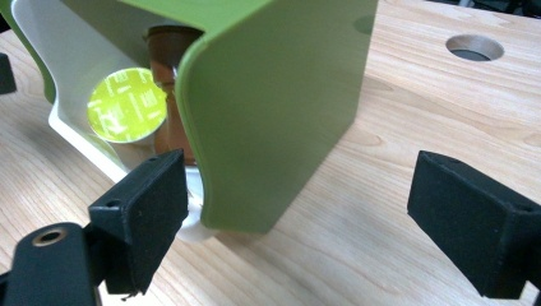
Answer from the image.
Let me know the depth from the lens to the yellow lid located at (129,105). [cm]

Roughly 16 cm.

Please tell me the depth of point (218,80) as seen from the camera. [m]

I'd estimate 0.08 m.

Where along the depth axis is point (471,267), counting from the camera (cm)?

Its depth is about 7 cm.

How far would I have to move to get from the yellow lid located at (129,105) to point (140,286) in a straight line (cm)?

I'd say 13 cm.

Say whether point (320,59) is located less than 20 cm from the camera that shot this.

Yep

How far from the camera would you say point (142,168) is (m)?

It's about 0.08 m away.

